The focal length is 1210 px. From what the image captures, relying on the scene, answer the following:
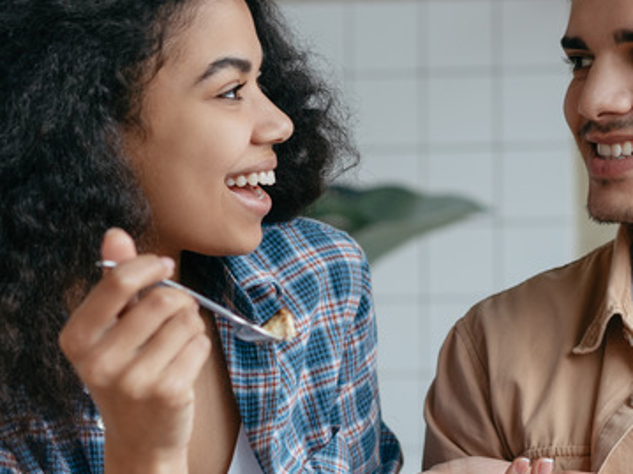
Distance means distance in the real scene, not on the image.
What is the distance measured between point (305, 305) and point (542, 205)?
1661 millimetres

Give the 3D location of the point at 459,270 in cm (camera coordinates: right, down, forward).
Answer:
(39, 9, 327)

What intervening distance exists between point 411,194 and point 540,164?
1.17 ft

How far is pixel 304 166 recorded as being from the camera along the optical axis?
1.74m

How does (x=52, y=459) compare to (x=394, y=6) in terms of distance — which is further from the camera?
(x=394, y=6)

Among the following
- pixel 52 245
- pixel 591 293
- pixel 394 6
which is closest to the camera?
pixel 52 245

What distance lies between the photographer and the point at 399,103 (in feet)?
10.8

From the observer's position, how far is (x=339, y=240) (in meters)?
1.80

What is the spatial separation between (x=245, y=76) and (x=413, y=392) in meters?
1.97

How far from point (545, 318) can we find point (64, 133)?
0.68 meters

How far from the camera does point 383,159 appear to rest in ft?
10.8

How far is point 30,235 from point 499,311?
634mm

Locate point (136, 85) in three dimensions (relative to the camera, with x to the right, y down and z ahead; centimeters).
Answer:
(-21, -17, 143)

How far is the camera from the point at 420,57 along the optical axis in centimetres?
326

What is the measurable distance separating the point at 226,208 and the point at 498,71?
1904 mm

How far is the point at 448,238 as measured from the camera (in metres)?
3.27

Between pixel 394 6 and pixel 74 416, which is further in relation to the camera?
pixel 394 6

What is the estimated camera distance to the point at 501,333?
1.62m

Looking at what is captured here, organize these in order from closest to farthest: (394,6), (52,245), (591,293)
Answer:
1. (52,245)
2. (591,293)
3. (394,6)

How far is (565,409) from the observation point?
1.56 metres

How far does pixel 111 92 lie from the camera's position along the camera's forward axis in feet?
4.66

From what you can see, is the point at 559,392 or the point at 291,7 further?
the point at 291,7

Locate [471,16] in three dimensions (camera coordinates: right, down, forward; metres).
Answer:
(0.41, -0.59, 3.22)
